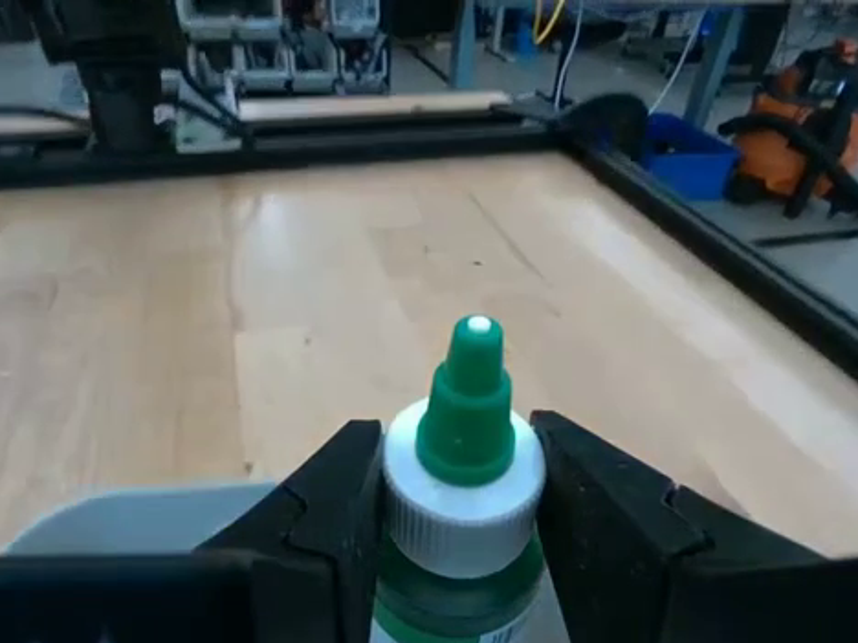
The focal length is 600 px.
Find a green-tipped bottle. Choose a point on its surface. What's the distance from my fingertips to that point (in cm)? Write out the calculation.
Where the fingertips would meet: at (456, 434), depth ≈ 10.9 cm
Green-tipped bottle: at (462, 451), depth ≈ 8.3 cm
Forward = object depth − fingertip depth = 8.3 − 10.9 = -2.6 cm
Right of the fingertips ≈ -0.2 cm
Down from the fingertips ≈ -0.2 cm
Distance = √(forward² + right² + down²) = √((-2.6)² + (-0.2)² + (-0.2)²) = 2.6 cm
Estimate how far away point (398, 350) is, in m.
0.302
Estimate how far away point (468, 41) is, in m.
2.222
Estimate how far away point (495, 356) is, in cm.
7.7
